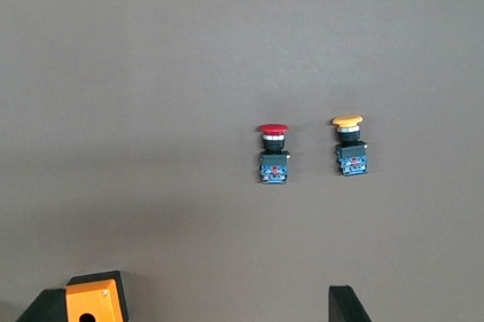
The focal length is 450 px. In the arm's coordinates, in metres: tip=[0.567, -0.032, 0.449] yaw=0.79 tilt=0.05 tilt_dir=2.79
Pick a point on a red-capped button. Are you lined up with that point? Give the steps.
Red-capped button: pixel (268, 128)
Where the gripper would land: (223, 153)
Error right in the image ≈ 0.062 m
Error up in the image ≈ 0.034 m
Image right, in the arm's axes = (cos(yaw), sin(yaw)) = (cos(0.79), sin(0.79)) = (0.704, 0.710)
Image up, in the arm's axes = (-sin(yaw), cos(yaw)) = (-0.710, 0.704)
Move = error right × image right + error up × image up = 0.062 × (0.704, 0.710) + 0.034 × (-0.710, 0.704) = (0.020, 0.068) m
Goal = tip + move = (0.567, -0.032) + (0.020, 0.068) = (0.587, 0.036) m
Length of the move = √(0.020² + 0.068²) = 0.071 m
Lined up (within 0.02 m)? 0.071 ≥ 0.02, so no
